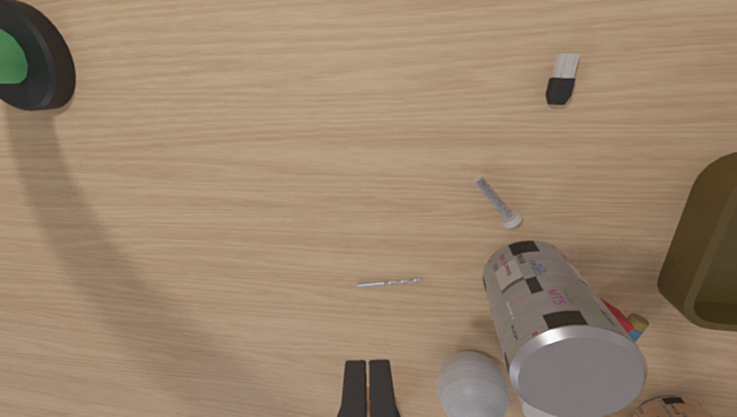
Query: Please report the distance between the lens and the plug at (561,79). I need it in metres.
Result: 0.213 metres
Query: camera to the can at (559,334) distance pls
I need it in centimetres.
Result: 17.7 centimetres
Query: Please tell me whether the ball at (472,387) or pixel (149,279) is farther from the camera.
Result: Pixel (149,279)
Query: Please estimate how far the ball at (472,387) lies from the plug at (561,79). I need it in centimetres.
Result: 25.6 centimetres
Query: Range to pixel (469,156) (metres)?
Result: 0.254 metres
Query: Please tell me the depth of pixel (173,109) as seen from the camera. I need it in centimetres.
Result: 28.1 centimetres
